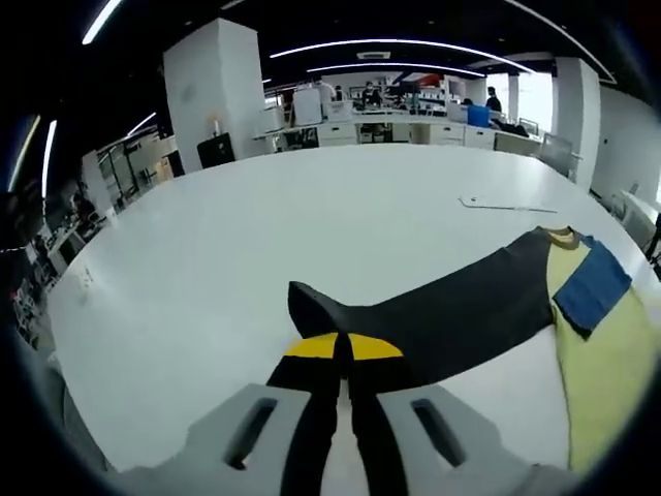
The distance from the camera to the spot at pixel [368, 266] comes out to 11.5 inches.
The estimated depth of the spot at pixel [505, 235] from the camera is 12.0 inches.
Comparing the spot at pixel [461, 127] and the spot at pixel [353, 354], the more distant object is the spot at pixel [461, 127].
Checking the spot at pixel [178, 340] against the spot at pixel [201, 194], the one with less depth is the spot at pixel [178, 340].
The estimated depth of the spot at pixel [328, 137] from the camera is 78.6 inches.
A string stretched from the spot at pixel [368, 266] to the spot at pixel [201, 194] would measure 27.7 inches.
The 3D distance between the spot at pixel [505, 235] and the spot at pixel [178, 340] comes to 21.0 inches.
